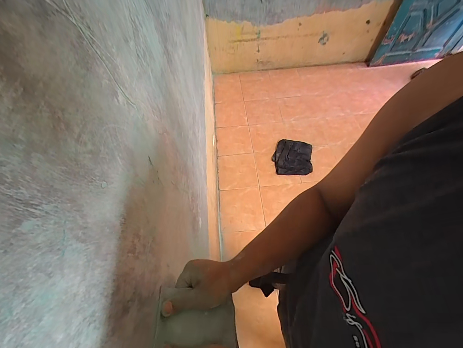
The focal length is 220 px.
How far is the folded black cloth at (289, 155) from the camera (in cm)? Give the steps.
Opposite edges: (271, 157), (311, 157)
Real size ≈ 29.9 cm
Apparent size = 311 − 271 = 40 px
Depth = focal length × real size / apparent size = 220 × 29.9 / 40 = 164.4 cm
